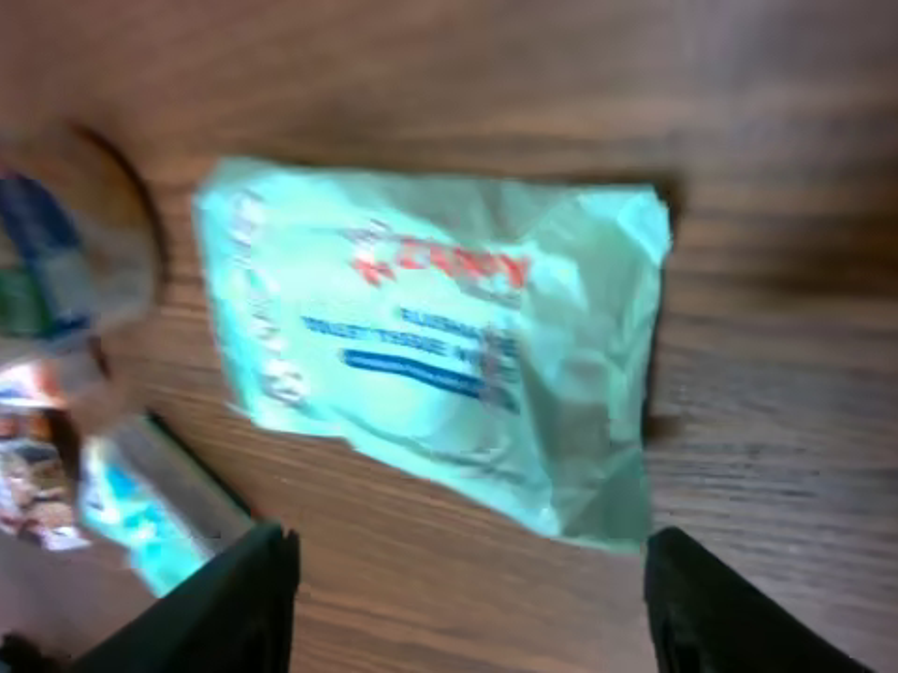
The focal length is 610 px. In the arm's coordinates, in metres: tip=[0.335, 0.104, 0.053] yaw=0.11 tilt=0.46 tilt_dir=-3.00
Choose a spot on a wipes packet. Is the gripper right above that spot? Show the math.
Wipes packet: at (434, 346)
Going straight down, the gripper lands at: (570, 428)
Offset right in the image ≈ -0.032 m
Offset up in the image ≈ 0.013 m
Image right, in the arm's axes = (cos(yaw), sin(yaw)) = (cos(0.11), sin(0.11)) = (0.994, 0.110)
Image up, in the arm's axes = (-sin(yaw), cos(yaw)) = (-0.110, 0.994)
Move = offset right × image right + offset up × image up = -0.032 × (0.994, 0.110) + 0.013 × (-0.110, 0.994) = (-0.033, 0.009) m
Goal = tip + move = (0.335, 0.104) + (-0.033, 0.009) = (0.302, 0.113) m
Distance to move = √((-0.033)² + 0.009²) = 0.034 m
Lined up (within 0.02 m)? 0.034 ≥ 0.02, so no
